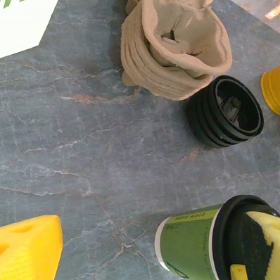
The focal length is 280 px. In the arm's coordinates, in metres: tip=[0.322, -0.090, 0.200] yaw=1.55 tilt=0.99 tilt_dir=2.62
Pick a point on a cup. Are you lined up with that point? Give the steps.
Cup: pixel (195, 243)
Spot straight below the gripper: (24, 231)
Error right in the picture ~ 0.127 m
Error up in the picture ~ -0.011 m
Picture right, in the arm's axes = (cos(yaw), sin(yaw)) = (cos(1.55), sin(1.55)) = (0.021, 1.000)
Picture up, in the arm's axes = (-sin(yaw), cos(yaw)) = (-1.000, 0.021)
Move = error right * picture right + error up * picture up = 0.127 * (0.021, 1.000) + (-0.011) * (-1.000, 0.021) = (0.014, 0.127) m
Target = tip + move = (0.322, -0.090) + (0.014, 0.127) = (0.336, 0.037) m
Length of the move = sqrt(0.014**2 + 0.127**2) = 0.128 m
Lined up (within 0.02 m)? 0.128 >= 0.02, so no
